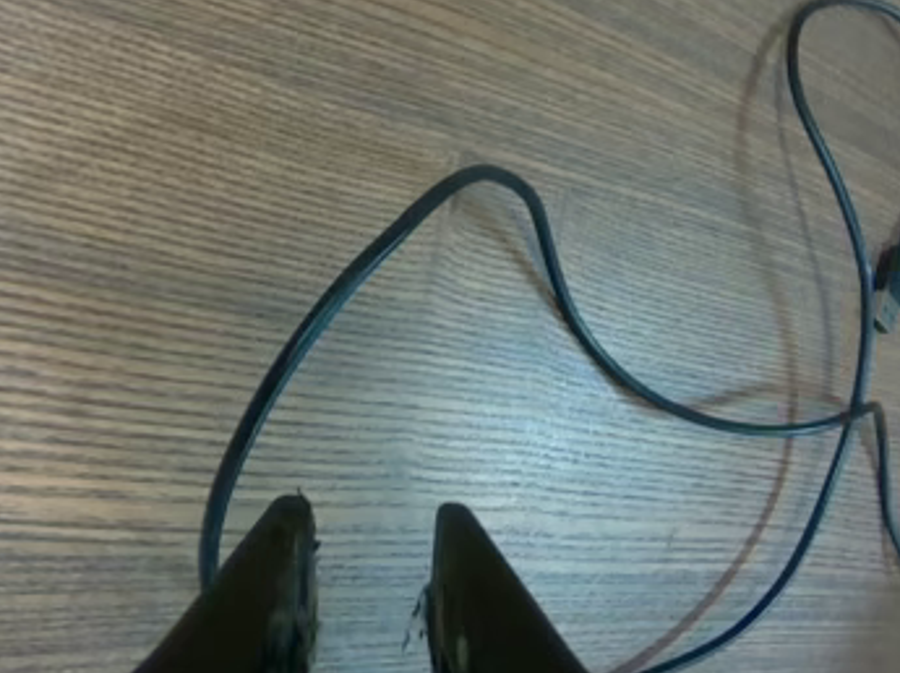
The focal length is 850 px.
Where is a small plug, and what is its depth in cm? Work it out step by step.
Pixel: (893, 277)
Edges: (893, 249), (893, 327)
Size in pixels = 327 - 249 = 78 px
True size ~ 3.0 cm
Depth = focal length * true size / size in pixels = 850 * 3.0 / 78 = 32.7 cm
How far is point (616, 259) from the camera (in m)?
0.241
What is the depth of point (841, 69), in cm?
30.3
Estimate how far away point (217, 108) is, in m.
0.179
